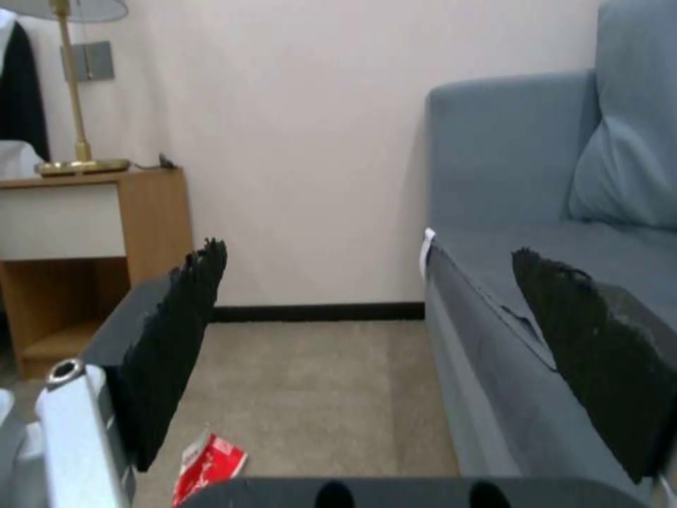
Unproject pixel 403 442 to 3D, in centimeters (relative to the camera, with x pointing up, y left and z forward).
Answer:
(-30.4, -13.8, 74.1)

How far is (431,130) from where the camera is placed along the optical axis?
3.295 feet

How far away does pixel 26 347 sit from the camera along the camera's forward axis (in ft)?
3.327

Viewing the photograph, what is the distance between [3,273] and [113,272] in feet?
1.036

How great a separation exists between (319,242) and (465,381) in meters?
0.791

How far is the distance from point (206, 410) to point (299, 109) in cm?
74.6

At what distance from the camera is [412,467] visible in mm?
686

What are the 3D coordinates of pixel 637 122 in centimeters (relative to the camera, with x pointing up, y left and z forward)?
(21.6, -64.6, 74.6)

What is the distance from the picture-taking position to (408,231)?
118.3 centimetres

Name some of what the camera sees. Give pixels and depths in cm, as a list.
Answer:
- red-and-white wrapper (208, 461): 66.1 cm

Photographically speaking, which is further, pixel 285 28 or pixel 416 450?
pixel 285 28

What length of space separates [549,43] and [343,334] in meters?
0.937

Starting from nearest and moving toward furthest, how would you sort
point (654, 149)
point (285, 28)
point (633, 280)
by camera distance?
1. point (633, 280)
2. point (654, 149)
3. point (285, 28)

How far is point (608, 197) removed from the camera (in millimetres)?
785

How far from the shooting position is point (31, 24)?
1.177m

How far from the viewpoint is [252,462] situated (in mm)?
709

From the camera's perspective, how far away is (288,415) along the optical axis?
82.8cm

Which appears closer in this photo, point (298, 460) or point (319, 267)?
point (298, 460)
